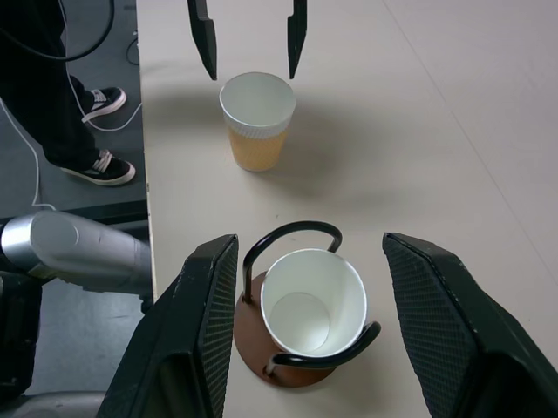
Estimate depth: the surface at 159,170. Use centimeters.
36.8 cm from the camera.
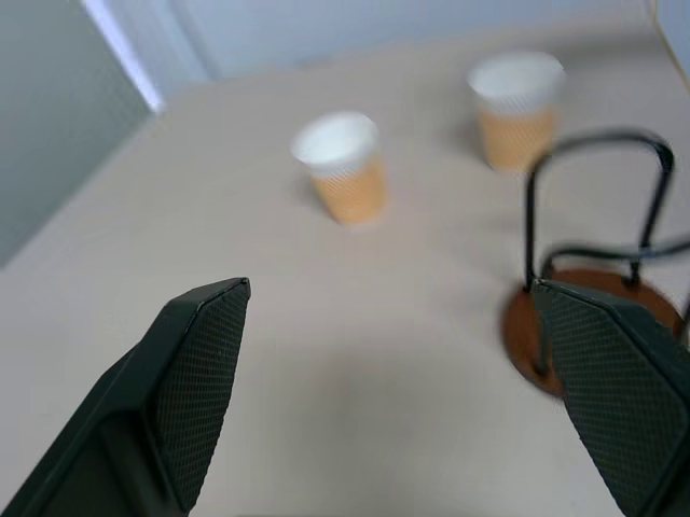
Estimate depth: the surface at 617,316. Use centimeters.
7.4 cm from the camera.
